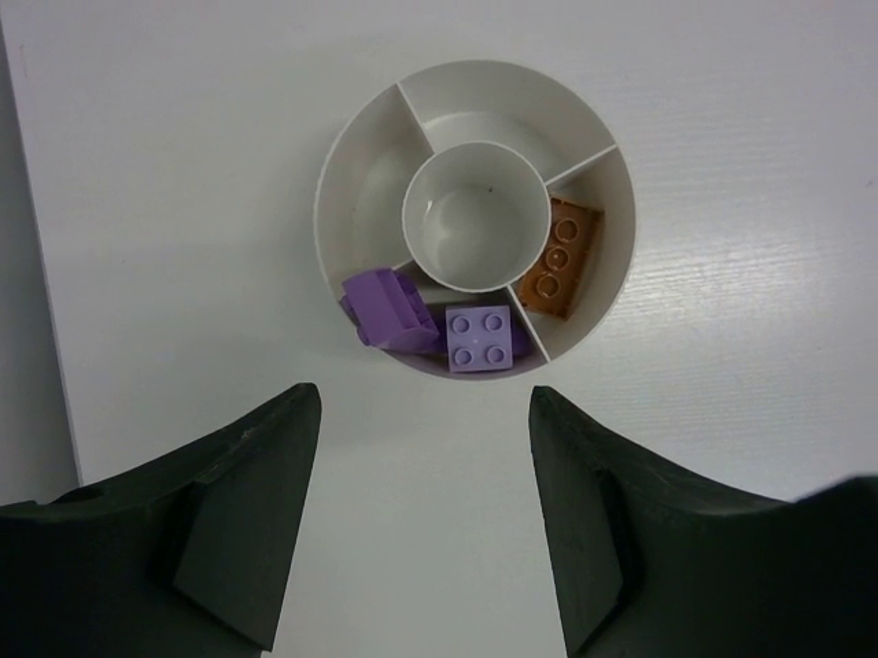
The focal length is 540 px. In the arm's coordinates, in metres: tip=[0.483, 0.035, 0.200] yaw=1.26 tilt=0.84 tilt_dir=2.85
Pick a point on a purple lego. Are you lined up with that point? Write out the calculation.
Purple lego: at (480, 332)
Going straight down, the gripper lands at: (439, 360)
Offset right in the picture ≈ 0.021 m
Offset up in the picture ≈ 0.014 m
Picture right, in the arm's axes = (cos(yaw), sin(yaw)) = (cos(1.26), sin(1.26)) = (0.306, 0.952)
Picture up, in the arm's axes = (-sin(yaw), cos(yaw)) = (-0.952, 0.306)
Move = offset right × picture right + offset up × picture up = 0.021 × (0.306, 0.952) + 0.014 × (-0.952, 0.306) = (-0.007, 0.024) m
Target = tip + move = (0.483, 0.035) + (-0.007, 0.024) = (0.476, 0.059) m
Distance to move = √((-0.007)² + 0.024²) = 0.025 m
Lined up (within 0.02 m)? 0.025 ≥ 0.02, so no
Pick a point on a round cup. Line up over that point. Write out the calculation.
Round cup: at (476, 211)
Going straight down, the gripper lands at: (439, 360)
Offset right in the picture ≈ 0.020 m
Offset up in the picture ≈ 0.081 m
Picture right, in the arm's axes = (cos(yaw), sin(yaw)) = (cos(1.26), sin(1.26)) = (0.306, 0.952)
Picture up, in the arm's axes = (-sin(yaw), cos(yaw)) = (-0.952, 0.306)
Move = offset right × picture right + offset up × picture up = 0.020 × (0.306, 0.952) + 0.081 × (-0.952, 0.306) = (-0.071, 0.044) m
Target = tip + move = (0.483, 0.035) + (-0.071, 0.044) = (0.412, 0.079) m
Distance to move = √((-0.071)² + 0.044²) = 0.084 m
Lined up before the move (within 0.02 m)? 0.084 ≥ 0.02, so no
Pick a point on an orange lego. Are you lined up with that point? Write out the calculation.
Orange lego: at (546, 288)
Going straight down, the gripper lands at: (439, 360)
Offset right in the picture ≈ 0.059 m
Offset up in the picture ≈ 0.037 m
Picture right, in the arm's axes = (cos(yaw), sin(yaw)) = (cos(1.26), sin(1.26)) = (0.306, 0.952)
Picture up, in the arm's axes = (-sin(yaw), cos(yaw)) = (-0.952, 0.306)
Move = offset right × picture right + offset up × picture up = 0.059 × (0.306, 0.952) + 0.037 × (-0.952, 0.306) = (-0.017, 0.067) m
Target = tip + move = (0.483, 0.035) + (-0.017, 0.067) = (0.466, 0.102) m
Distance to move = √((-0.017)² + 0.067²) = 0.069 m
Lined up (within 0.02 m)? 0.069 ≥ 0.02, so no
